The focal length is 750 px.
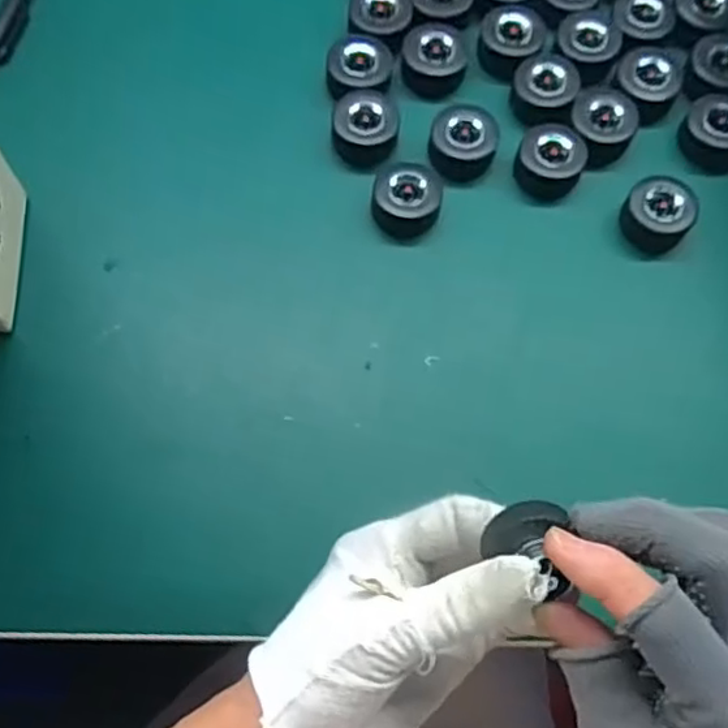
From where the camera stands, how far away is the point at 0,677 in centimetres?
74.7

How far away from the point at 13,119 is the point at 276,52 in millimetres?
169

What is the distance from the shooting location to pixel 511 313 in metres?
0.42

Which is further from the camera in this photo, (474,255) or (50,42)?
(50,42)

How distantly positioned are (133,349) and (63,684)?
0.58m

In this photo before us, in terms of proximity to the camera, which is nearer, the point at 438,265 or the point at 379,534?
the point at 379,534

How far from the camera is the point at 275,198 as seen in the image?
1.538 feet

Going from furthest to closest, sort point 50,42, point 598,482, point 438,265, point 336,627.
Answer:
point 50,42
point 438,265
point 598,482
point 336,627

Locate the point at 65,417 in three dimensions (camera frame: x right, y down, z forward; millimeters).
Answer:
(-154, 30, 383)

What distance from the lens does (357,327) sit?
418 millimetres

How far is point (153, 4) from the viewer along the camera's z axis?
0.52 m

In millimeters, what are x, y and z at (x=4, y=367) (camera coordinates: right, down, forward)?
(-189, 5, 394)

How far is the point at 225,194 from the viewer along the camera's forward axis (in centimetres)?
46.7

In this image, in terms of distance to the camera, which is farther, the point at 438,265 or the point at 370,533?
the point at 438,265

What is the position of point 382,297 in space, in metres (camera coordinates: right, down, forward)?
(0.009, -0.033, 0.427)

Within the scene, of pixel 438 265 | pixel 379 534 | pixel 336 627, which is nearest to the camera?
pixel 336 627

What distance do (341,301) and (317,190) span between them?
81mm

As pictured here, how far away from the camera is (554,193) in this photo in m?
0.45

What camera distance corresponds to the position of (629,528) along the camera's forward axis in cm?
26.2

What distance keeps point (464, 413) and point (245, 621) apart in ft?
0.51

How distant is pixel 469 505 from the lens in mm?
301

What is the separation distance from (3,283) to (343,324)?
177mm

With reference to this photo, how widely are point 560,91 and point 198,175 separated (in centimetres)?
21.4
